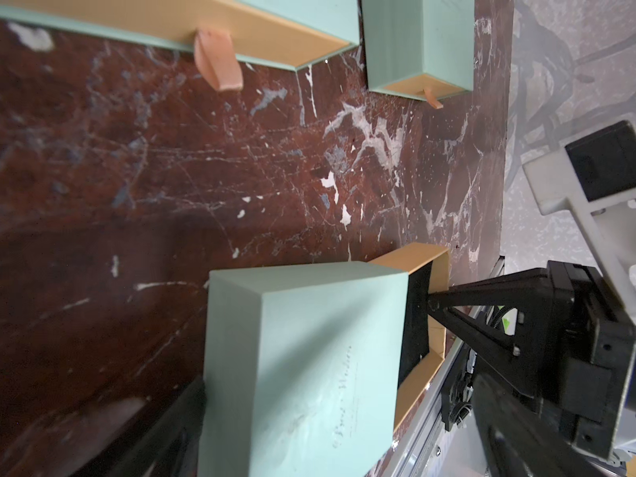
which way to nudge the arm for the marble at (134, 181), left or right left
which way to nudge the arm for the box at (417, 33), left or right right
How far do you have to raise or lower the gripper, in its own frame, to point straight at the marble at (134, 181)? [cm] up by 6.6 centimetres
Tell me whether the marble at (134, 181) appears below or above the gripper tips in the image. above
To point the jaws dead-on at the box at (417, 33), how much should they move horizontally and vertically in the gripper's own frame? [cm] right by 4.1 centimetres and up by 11.3 centimetres
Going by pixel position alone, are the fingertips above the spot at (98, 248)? no
